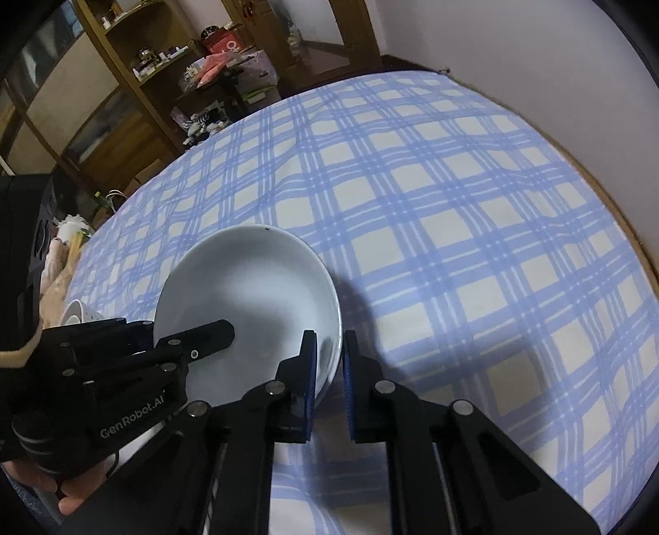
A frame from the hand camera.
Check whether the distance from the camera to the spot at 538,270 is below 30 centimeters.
Yes.
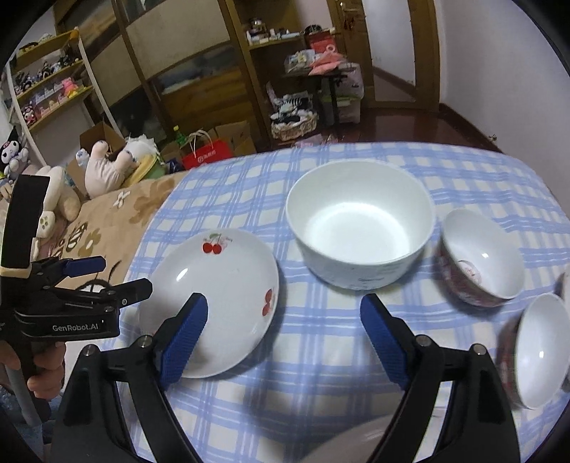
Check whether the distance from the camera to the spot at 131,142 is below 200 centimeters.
Yes.
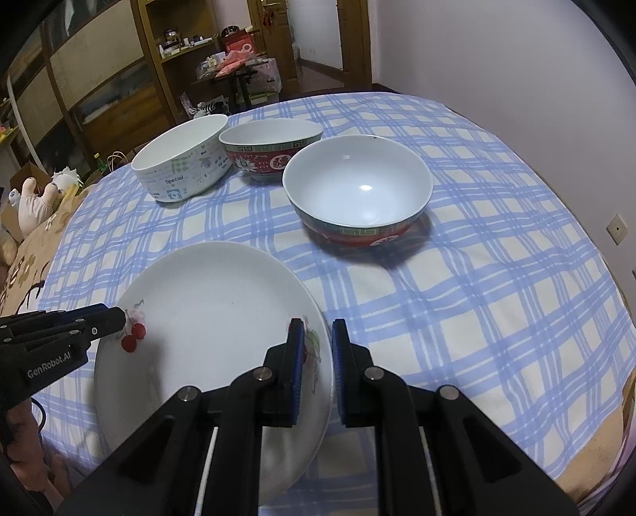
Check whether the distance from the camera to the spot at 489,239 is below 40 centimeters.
Yes.
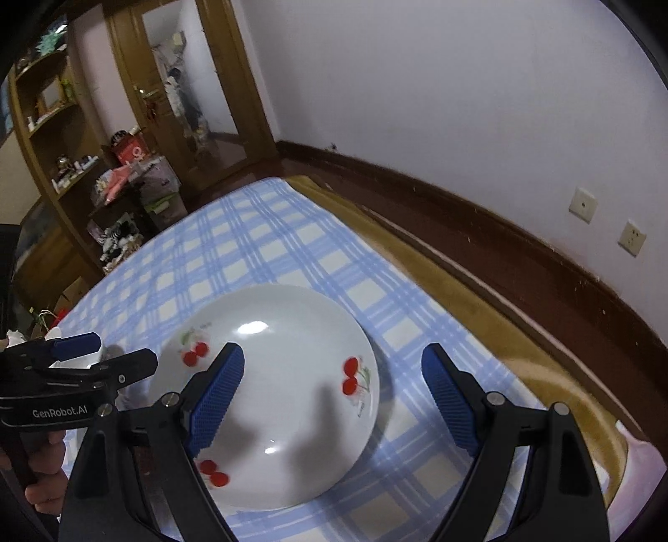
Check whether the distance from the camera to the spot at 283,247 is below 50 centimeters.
Yes.
